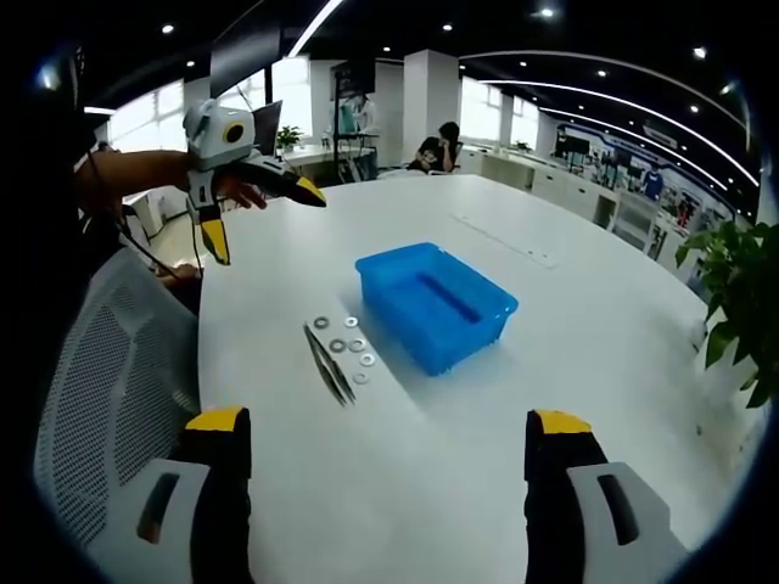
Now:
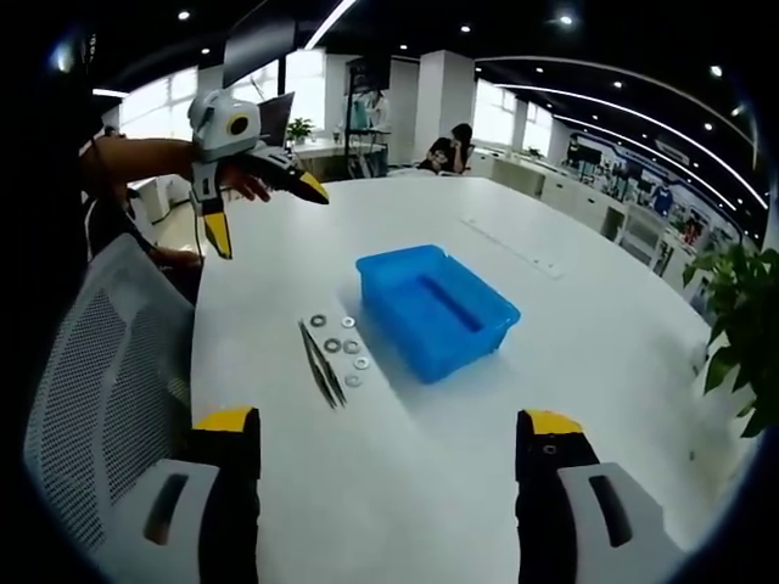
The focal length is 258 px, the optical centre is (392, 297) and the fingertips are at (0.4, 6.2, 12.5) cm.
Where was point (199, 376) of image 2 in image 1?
[207, 387]
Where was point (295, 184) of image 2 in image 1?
[292, 189]
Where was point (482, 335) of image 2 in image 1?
[482, 326]
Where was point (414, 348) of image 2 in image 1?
[417, 343]
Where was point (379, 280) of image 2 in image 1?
[378, 279]
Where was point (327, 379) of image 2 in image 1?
[335, 377]
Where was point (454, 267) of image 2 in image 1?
[451, 262]
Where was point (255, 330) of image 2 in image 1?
[259, 336]
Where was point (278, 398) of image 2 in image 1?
[284, 401]
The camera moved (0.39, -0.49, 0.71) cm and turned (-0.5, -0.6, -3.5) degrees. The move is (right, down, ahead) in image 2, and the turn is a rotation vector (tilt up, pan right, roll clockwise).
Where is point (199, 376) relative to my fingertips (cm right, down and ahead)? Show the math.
Same point in image 1: (207, 387)
Lens distortion: too large to triangulate
Depth ~ 21.1 cm
Right of the camera ~ -20.8 cm
Down from the camera ~ 8.6 cm
Offset = (right, down, depth) - fingertips = (-20.8, 8.6, 21.1) - (0.4, 6.2, 12.5) = (-21.2, 2.4, 8.6) cm
Between the fingers? no
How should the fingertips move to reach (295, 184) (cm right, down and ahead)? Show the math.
Same point in image 1: (292, 189)
Lens distortion: too large to triangulate
Depth ~ 24.6 cm
Right of the camera ~ -10.5 cm
Down from the camera ~ -12.2 cm
Offset = (right, down, depth) - fingertips = (-10.5, -12.2, 24.6) - (0.4, 6.2, 12.5) = (-10.9, -18.4, 12.1) cm
Between the fingers? no
